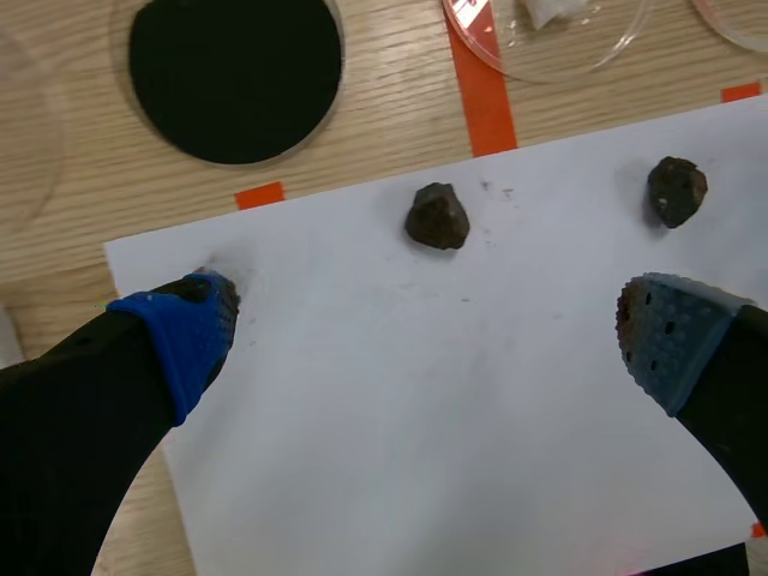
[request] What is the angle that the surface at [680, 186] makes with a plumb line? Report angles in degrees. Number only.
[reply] 31
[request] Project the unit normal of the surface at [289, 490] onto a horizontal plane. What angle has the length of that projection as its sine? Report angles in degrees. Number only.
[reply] 0
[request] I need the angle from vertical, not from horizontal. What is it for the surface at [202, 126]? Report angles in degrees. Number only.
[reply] 87
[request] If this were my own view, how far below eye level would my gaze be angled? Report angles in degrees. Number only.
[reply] 84
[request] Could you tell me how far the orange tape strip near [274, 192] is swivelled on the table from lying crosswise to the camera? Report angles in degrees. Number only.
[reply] 13
